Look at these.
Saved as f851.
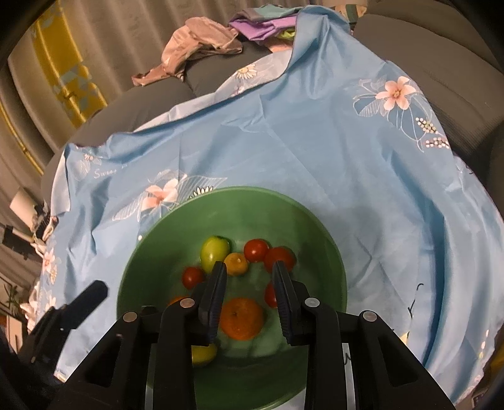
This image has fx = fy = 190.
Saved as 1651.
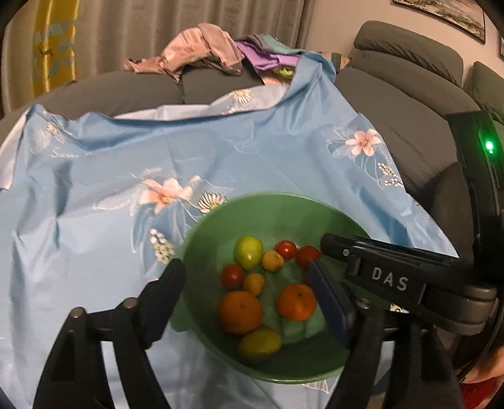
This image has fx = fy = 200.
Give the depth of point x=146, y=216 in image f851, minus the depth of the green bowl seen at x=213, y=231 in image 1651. 68mm
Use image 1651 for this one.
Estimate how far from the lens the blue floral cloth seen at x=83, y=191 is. 294mm
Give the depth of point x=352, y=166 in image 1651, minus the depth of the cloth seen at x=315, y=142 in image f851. 176mm
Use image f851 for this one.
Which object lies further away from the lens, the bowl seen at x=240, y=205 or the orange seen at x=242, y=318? the bowl
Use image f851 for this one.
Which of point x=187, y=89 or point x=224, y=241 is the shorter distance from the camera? point x=224, y=241
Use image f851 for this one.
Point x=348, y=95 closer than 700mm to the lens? yes
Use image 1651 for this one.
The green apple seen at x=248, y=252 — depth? 237mm
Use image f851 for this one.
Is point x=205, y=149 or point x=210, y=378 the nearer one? point x=210, y=378
